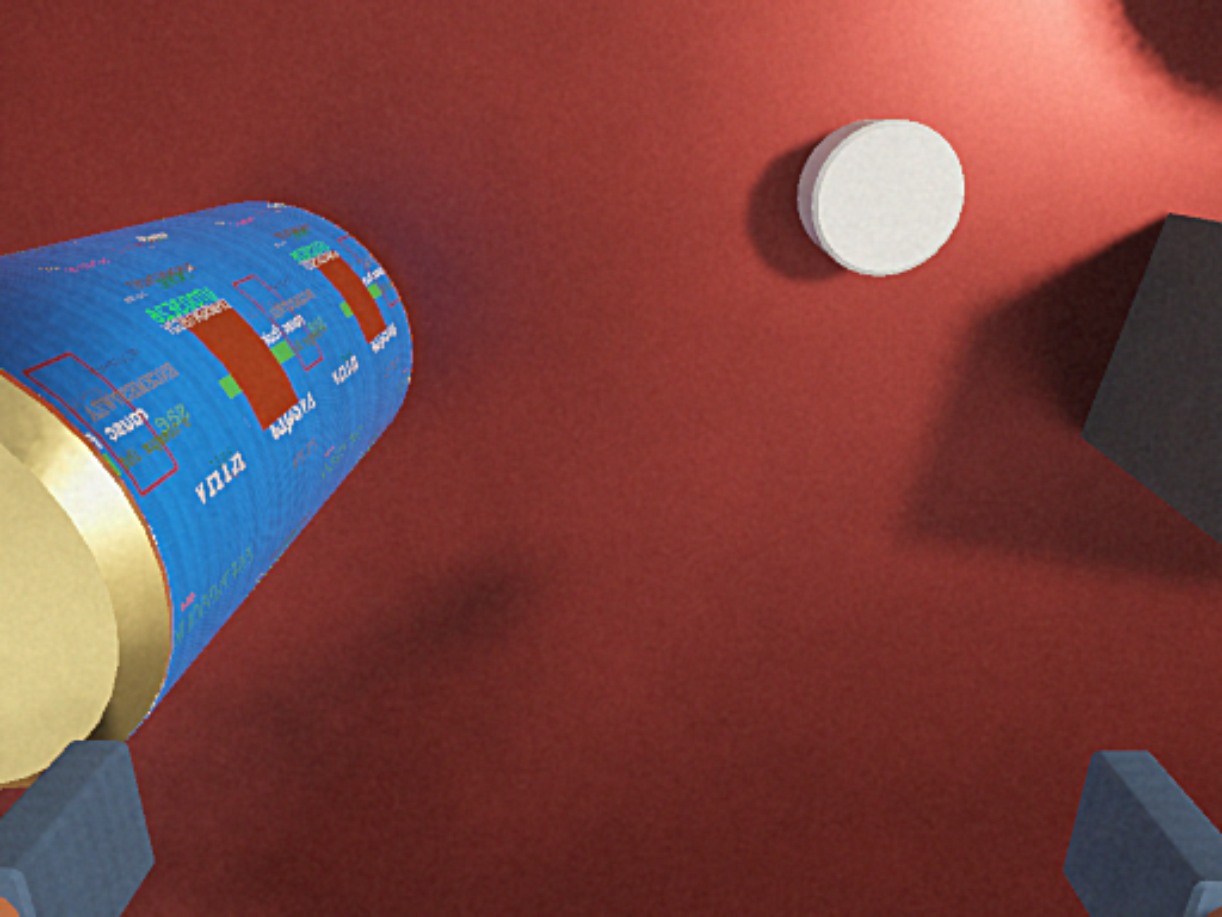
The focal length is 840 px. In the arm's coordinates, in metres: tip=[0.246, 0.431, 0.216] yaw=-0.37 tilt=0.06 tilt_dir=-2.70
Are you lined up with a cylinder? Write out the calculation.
Cylinder: pixel (881, 194)
Where the gripper would land: (632, 409)
Gap right in the image: about 0.051 m
Gap up in the image: about 0.055 m
Image right, in the arm's axes = (cos(yaw), sin(yaw)) = (cos(-0.37), sin(-0.37)) = (0.932, -0.362)
Image up, in the arm's axes = (-sin(yaw), cos(yaw)) = (0.362, 0.932)
Move = gap right * image right + gap up * image up = 0.051 * (0.932, -0.362) + 0.055 * (0.362, 0.932) = (0.067, 0.033) m
Goal = tip + move = (0.246, 0.431) + (0.067, 0.033) = (0.313, 0.464) m
Length of the move = sqrt(0.067^2 + 0.033^2) = 0.075 m
Lined up (within 0.02 m)? 0.075 >= 0.02, so no
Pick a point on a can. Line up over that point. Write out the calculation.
Can: pixel (170, 447)
Where the gripper would land: (632, 409)
Gap right in the image: about -0.057 m
Gap up in the image: about 0.030 m (measured in the arm's xy plane; from this camera angle, the point appears below the landing spot)
Image right, in the arm's axes = (cos(yaw), sin(yaw)) = (cos(-0.37), sin(-0.37)) = (0.932, -0.362)
Image up, in the arm's axes = (-sin(yaw), cos(yaw)) = (0.362, 0.932)
Move = gap right * image right + gap up * image up = -0.057 * (0.932, -0.362) + 0.030 * (0.362, 0.932) = (-0.042, 0.049) m
Goal = tip + move = (0.246, 0.431) + (-0.042, 0.049) = (0.204, 0.480) m
Length of the move = sqrt((-0.042)^2 + 0.049^2) = 0.065 m
Lined up before moving (within 0.02 m)? 0.065 >= 0.02, so no
